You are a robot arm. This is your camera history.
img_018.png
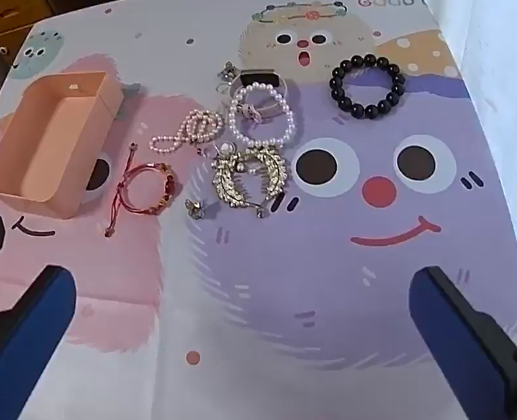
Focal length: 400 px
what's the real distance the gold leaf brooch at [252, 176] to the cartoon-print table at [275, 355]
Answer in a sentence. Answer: A straight line from the gold leaf brooch at [252, 176] to the cartoon-print table at [275, 355] would be 17.5 cm long.
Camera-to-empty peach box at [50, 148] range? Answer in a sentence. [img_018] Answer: Measured from the camera, the empty peach box at [50, 148] is 45.1 cm away.
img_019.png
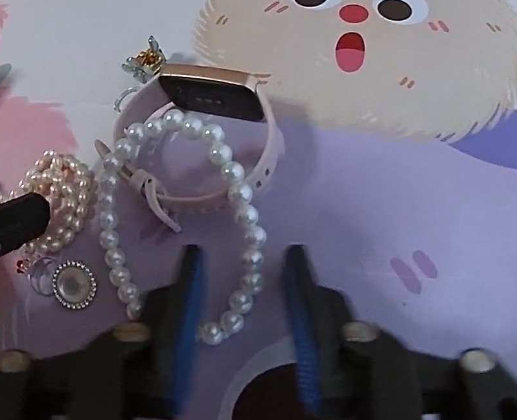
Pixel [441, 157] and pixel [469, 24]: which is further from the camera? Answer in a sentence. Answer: Of pixel [441, 157] and pixel [469, 24], the more remote from the camera is pixel [469, 24].
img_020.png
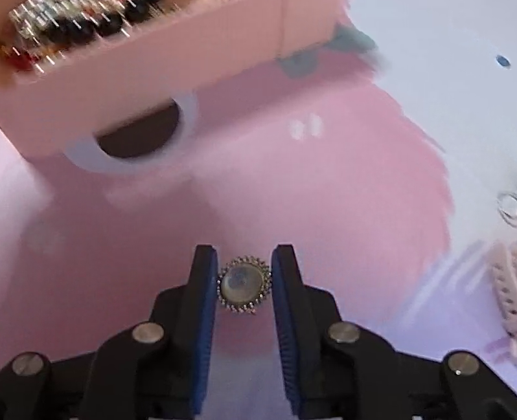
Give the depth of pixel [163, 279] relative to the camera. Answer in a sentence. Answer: In this image, the depth of pixel [163, 279] is roughly 14.5 cm.
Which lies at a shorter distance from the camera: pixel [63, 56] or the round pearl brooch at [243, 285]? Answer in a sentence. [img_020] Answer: Of pixel [63, 56] and the round pearl brooch at [243, 285], the lower depth value goes to the round pearl brooch at [243, 285].
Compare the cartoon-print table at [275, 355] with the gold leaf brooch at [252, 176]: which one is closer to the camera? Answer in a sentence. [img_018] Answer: Of the cartoon-print table at [275, 355] and the gold leaf brooch at [252, 176], the camera is closer to the cartoon-print table.
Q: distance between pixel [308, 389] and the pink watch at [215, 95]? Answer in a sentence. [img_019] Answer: The distance from pixel [308, 389] to the pink watch at [215, 95] is 11.4 cm.
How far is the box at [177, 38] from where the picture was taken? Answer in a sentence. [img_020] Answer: The estimated depth of the box at [177, 38] from the camera is 14.8 cm.
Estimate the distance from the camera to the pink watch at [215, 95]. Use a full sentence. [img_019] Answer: The distance between the camera and the pink watch at [215, 95] comes out to 15.0 cm.
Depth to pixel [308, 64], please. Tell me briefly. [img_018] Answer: The distance from the camera to pixel [308, 64] is 44.7 cm.
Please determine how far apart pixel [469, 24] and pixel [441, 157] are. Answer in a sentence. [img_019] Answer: Measured point to point, pixel [469, 24] and pixel [441, 157] are 8.4 cm apart.
